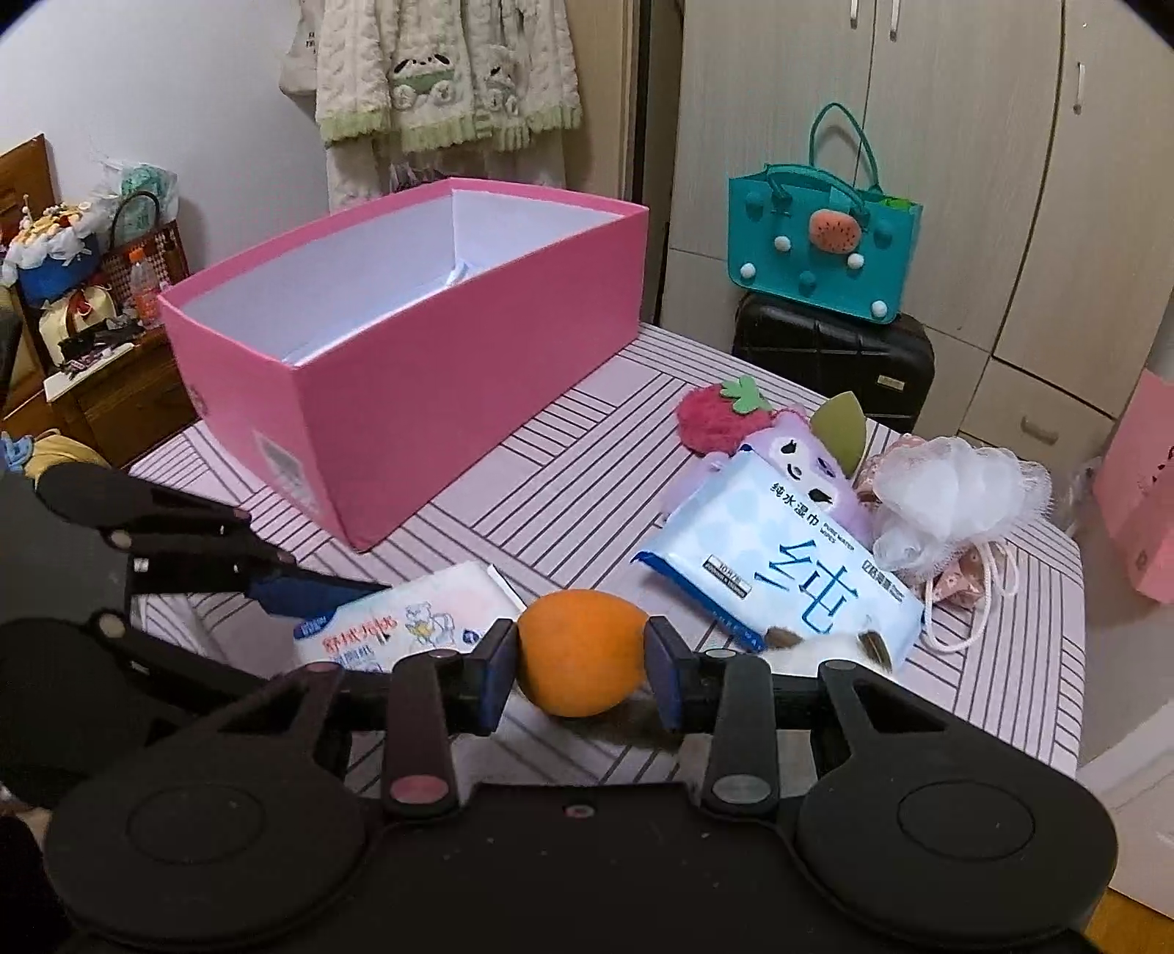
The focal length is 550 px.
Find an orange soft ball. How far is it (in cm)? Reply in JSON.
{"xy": [580, 664], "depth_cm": 14.2}
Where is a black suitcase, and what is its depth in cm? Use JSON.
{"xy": [829, 352], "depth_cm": 78.7}
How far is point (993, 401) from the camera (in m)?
0.853
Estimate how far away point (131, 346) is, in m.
0.769
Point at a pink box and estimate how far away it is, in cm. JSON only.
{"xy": [360, 356], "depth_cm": 20.4}
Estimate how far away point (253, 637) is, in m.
0.218
